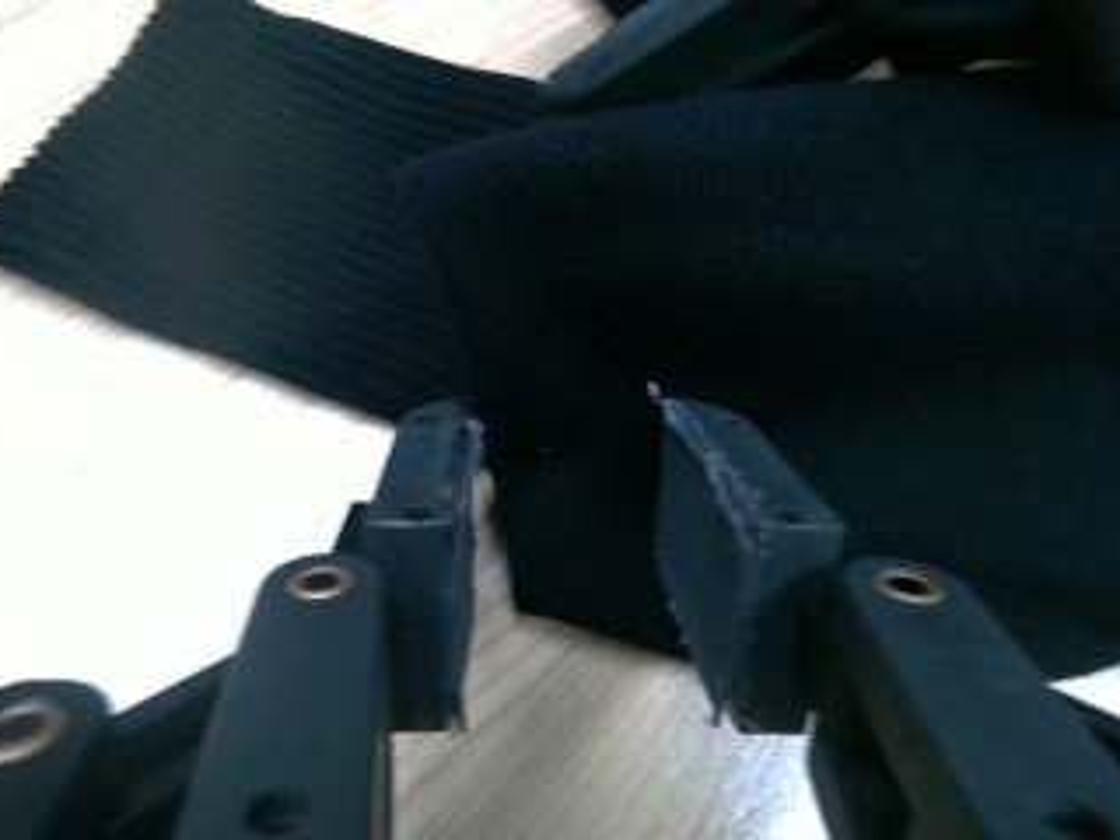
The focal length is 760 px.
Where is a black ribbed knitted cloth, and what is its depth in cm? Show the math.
Position in the image: (876, 260)
Edges: (566, 618), (616, 113)
Span in pixels = sqrt((616 - 566)**2 + (618 - 113)**2) = 507 px
Real span ~ 6.5 cm
Depth = focal length * real span / span in pixels = 760 * 6.5 / 507 = 9.7 cm
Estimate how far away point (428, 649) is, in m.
0.072
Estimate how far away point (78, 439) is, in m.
0.118
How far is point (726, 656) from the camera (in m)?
0.074
